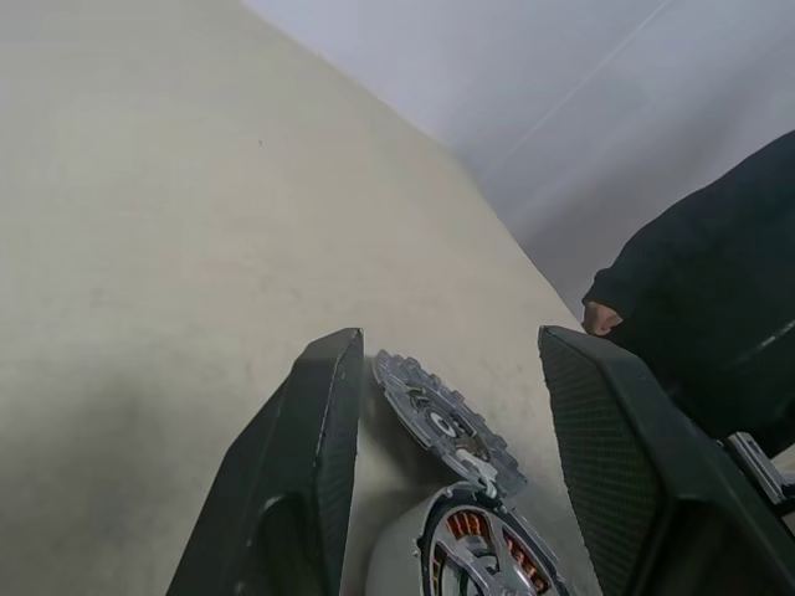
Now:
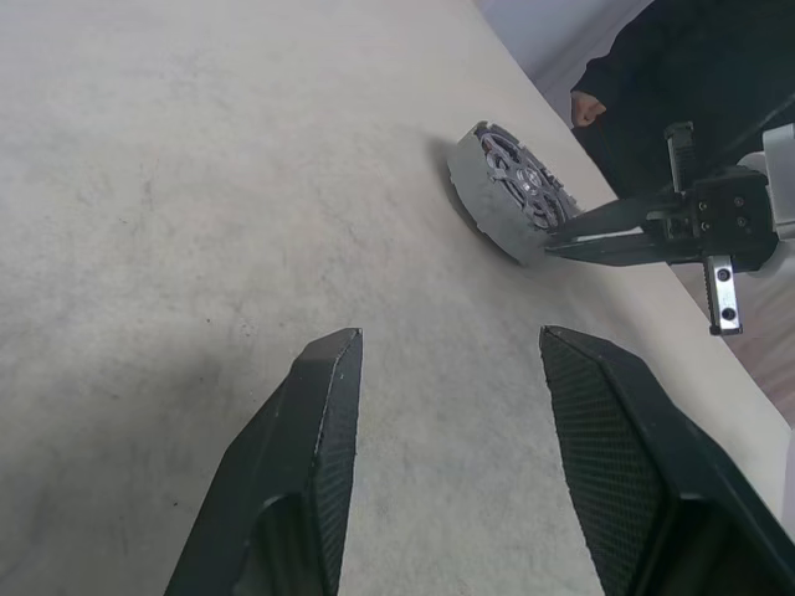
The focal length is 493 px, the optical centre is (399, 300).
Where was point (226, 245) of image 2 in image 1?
hidden
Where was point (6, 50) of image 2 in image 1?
[120, 268]
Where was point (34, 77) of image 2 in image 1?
[137, 289]
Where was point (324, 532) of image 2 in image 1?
on the gripper
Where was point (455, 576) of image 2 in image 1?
out of view
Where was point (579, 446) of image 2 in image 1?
on the gripper
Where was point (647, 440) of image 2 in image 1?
on the gripper
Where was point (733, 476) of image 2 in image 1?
on the gripper
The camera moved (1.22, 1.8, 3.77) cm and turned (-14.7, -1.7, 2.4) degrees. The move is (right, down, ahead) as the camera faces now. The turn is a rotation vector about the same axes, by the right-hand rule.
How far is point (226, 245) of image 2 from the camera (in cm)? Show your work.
Match in image 1: hidden, so can't triangulate
Estimated depth ≈ 15.1 cm
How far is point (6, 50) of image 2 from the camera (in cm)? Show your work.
Match in image 1: (120, 268)
Lens distortion: small
Corrected for the turn = (120, 268) rotated by (14.7, 1.7, -2.4) degrees = (122, 150)
Shift in x = 122 - 6 = 116 px
Pixels from centre = 122 - 399 = -277 px
Depth = (focal length × move right - pixels from centre × move ahead) / shift = (493 × 1.22 - (-277) × 3.77) / 116 = (601.46 - (-1044.29)) / 116 = 1645.75 / 116 = 14.2 cm
